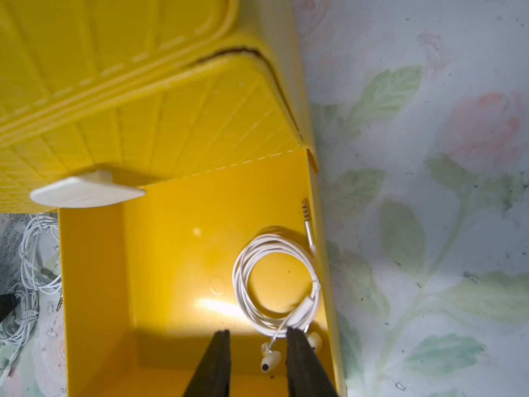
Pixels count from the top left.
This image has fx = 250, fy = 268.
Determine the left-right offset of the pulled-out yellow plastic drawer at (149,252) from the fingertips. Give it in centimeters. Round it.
Something like 9cm to the left.

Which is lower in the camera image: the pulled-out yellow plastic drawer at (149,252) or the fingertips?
In the camera image, the fingertips appear lower than the pulled-out yellow plastic drawer at (149,252).

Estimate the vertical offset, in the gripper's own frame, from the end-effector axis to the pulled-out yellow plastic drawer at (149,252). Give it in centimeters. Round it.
Move the gripper 6cm down.

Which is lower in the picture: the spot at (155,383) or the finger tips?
The spot at (155,383) is lower in the picture.

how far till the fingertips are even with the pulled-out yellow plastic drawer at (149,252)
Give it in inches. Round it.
That'd be 5in.

